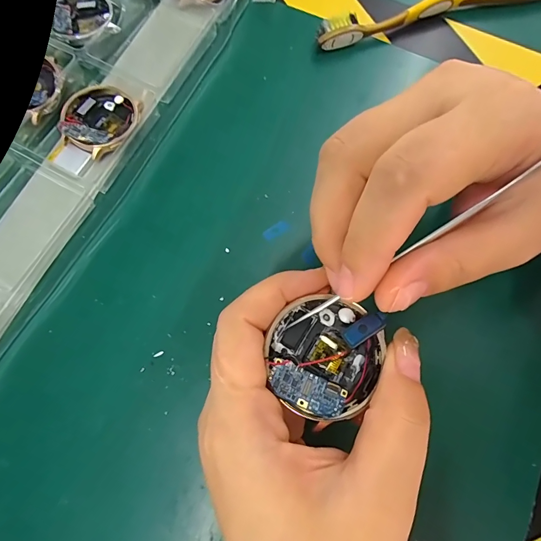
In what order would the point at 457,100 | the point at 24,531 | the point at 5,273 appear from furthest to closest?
the point at 5,273
the point at 24,531
the point at 457,100

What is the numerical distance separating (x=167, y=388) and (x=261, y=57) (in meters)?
0.220

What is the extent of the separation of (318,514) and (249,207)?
15.6 cm

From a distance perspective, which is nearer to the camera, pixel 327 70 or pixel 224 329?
pixel 224 329

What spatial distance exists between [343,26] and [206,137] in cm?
11.6

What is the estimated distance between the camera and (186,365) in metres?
0.193

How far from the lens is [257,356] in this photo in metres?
0.122

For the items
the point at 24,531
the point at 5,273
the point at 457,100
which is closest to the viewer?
the point at 457,100

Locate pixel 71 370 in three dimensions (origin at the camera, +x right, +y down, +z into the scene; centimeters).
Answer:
(-10.6, 5.3, 19.2)

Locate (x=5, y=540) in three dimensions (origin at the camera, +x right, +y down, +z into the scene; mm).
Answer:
(-126, 128, 171)

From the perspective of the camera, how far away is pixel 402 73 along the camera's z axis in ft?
0.803

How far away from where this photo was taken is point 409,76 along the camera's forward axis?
0.244 m

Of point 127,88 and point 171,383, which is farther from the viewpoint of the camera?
point 127,88

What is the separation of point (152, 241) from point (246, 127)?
0.308 ft

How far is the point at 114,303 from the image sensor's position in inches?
7.93

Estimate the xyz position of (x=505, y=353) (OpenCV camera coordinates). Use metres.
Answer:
(0.136, 0.048, 0.210)

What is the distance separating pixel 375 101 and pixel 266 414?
0.697ft

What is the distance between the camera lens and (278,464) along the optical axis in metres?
0.111

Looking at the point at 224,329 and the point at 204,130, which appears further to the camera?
the point at 204,130

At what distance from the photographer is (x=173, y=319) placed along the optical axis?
0.199 m

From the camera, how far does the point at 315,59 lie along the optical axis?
0.247 m

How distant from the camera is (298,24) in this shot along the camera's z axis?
0.254 meters

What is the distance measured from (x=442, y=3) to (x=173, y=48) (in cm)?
18.6
